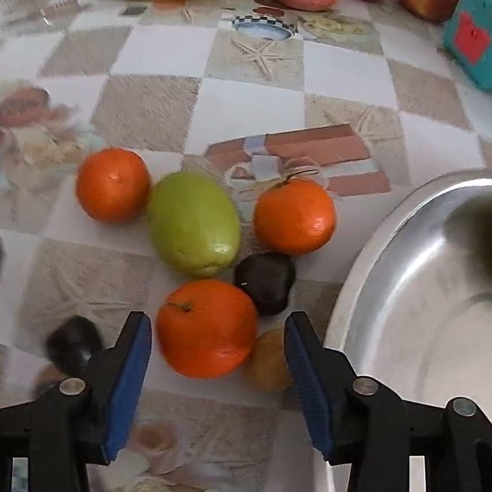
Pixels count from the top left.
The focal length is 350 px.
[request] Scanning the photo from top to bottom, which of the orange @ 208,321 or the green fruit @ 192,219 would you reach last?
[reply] the orange
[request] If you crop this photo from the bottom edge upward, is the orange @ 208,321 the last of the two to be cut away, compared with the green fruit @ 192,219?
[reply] no
